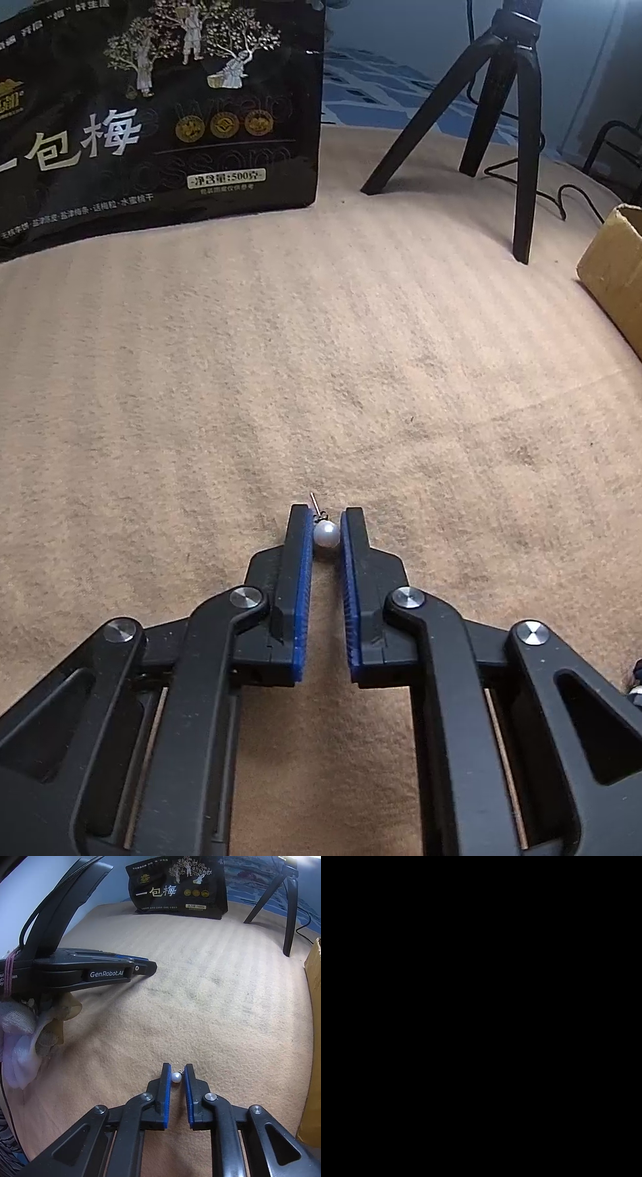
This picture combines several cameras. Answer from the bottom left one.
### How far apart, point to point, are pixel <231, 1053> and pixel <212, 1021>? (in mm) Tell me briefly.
The vector from pixel <231, 1053> to pixel <212, 1021> has a length of 37 millimetres.

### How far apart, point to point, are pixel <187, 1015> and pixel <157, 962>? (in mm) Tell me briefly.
The vector from pixel <187, 1015> to pixel <157, 962> has a length of 99 millimetres.

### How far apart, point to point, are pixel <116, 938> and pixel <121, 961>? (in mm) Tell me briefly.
The vector from pixel <116, 938> to pixel <121, 961> has a length of 214 millimetres.

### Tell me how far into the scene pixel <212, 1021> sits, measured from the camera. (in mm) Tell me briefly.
Pixel <212, 1021> sits 143 millimetres from the camera.

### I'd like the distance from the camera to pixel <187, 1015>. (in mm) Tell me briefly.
The estimated depth of pixel <187, 1015> from the camera is 152 millimetres.

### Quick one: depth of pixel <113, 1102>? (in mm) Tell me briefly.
From the viewpoint of this photo, pixel <113, 1102> is 122 millimetres away.

